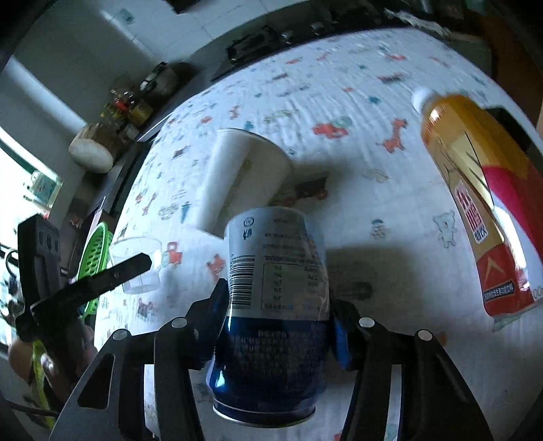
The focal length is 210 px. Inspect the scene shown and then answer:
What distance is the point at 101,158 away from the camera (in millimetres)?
751

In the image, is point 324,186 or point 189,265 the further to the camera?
point 189,265

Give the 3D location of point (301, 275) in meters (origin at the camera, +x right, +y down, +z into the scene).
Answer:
(0.014, 0.020, 0.093)

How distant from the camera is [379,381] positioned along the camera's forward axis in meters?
0.04

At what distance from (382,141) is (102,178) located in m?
1.32

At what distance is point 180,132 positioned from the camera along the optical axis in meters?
0.42

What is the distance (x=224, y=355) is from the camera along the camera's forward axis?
77 millimetres

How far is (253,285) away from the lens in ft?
0.30

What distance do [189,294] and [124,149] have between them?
1037 mm

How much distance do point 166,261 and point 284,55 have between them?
0.52 metres

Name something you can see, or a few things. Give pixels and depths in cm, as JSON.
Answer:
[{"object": "blue can", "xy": [272, 305], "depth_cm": 8.5}]

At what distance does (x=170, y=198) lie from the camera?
0.30m

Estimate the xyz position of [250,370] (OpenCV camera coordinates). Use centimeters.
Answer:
(-0.8, 5.7, 7.1)

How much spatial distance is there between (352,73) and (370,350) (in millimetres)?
337

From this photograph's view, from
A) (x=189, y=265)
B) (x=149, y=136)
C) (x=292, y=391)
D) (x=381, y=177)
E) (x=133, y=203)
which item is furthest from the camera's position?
(x=149, y=136)

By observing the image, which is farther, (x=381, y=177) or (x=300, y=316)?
(x=381, y=177)

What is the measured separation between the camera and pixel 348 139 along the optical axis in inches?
7.24

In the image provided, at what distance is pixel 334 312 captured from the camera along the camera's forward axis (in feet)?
0.30
